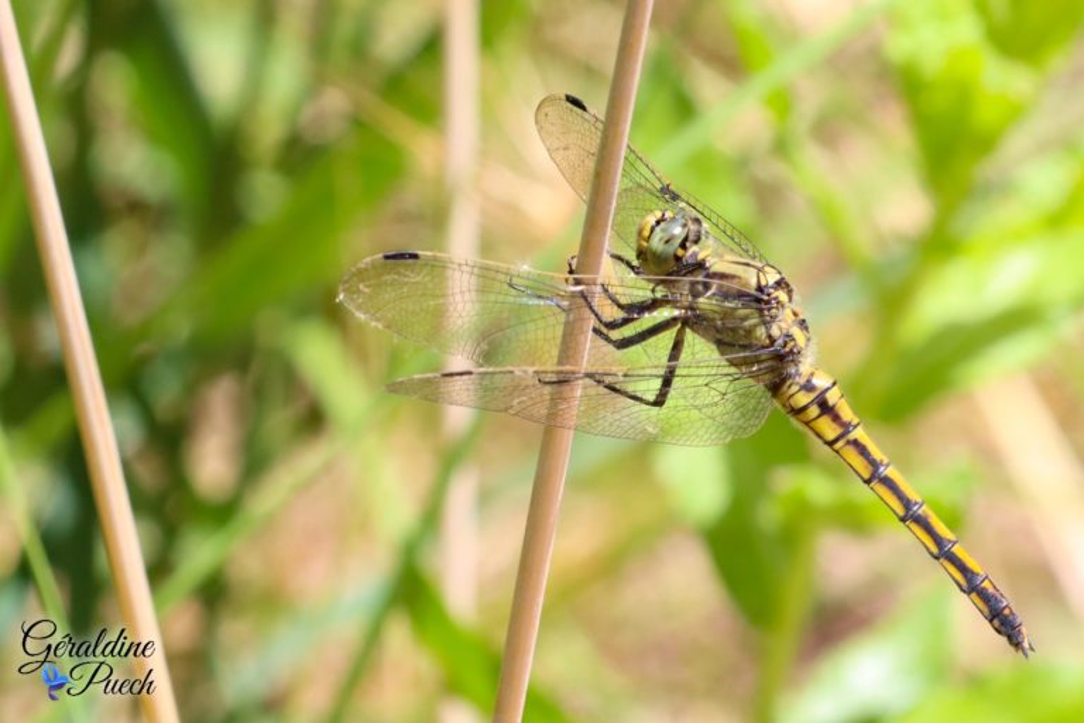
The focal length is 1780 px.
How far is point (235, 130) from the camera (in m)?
0.177
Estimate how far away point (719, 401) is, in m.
0.148
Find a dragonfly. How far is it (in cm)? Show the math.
Location: (644, 338)
Edges: (367, 259), (1033, 648)
Apparent span = sqrt((1033 - 367)**2 + (648 - 259)**2) = 771 px
Physical span ~ 6.4 cm
Distance = focal length * physical span / apparent span = 1780 * 6.4 / 771 = 14.8 cm
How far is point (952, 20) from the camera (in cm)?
14.4
